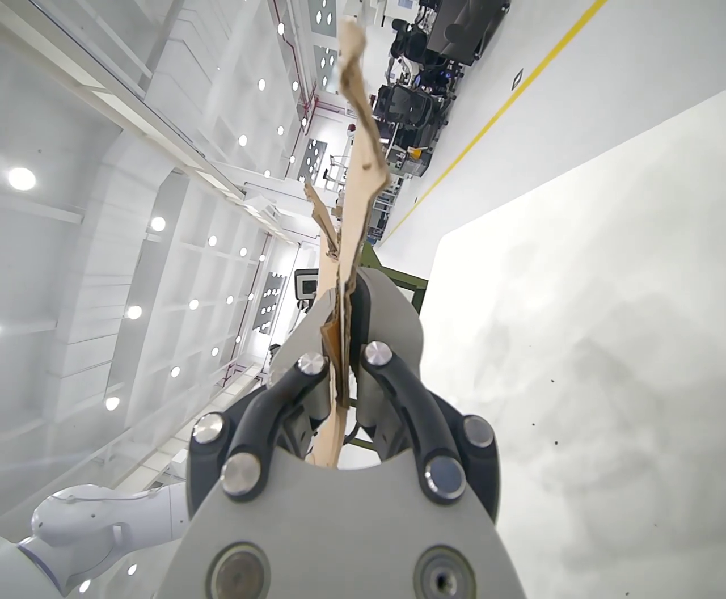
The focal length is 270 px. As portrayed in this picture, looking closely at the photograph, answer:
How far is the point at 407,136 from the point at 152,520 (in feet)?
11.521

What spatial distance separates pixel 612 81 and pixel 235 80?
5.772 m

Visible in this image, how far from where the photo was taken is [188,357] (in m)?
5.304

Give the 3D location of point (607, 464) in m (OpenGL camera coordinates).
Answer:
(0.171, -0.120, -0.166)

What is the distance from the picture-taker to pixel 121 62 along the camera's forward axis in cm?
303.6

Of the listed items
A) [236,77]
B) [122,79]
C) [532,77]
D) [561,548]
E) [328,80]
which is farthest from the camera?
[328,80]

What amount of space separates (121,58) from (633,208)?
199.80 inches

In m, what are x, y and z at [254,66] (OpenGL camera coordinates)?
(-1.979, 4.273, -4.988)

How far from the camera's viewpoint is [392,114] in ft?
9.341

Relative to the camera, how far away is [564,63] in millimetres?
1293

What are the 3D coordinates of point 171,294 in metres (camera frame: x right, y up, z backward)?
(-3.255, -0.123, -4.656)

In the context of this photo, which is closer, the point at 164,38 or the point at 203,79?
the point at 164,38

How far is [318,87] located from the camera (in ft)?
21.530

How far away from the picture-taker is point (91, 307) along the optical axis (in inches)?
138.35

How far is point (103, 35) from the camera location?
2.735 metres

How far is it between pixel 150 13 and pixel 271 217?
3654 millimetres

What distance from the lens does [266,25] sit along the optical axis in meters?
4.920

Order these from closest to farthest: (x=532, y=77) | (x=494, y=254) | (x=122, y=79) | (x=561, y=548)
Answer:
1. (x=561, y=548)
2. (x=494, y=254)
3. (x=532, y=77)
4. (x=122, y=79)

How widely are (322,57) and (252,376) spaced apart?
310.23 inches

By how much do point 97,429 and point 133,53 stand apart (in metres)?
5.234

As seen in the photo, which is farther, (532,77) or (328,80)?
(328,80)

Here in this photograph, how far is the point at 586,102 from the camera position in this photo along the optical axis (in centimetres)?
108.4

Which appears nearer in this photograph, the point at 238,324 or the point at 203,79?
the point at 203,79
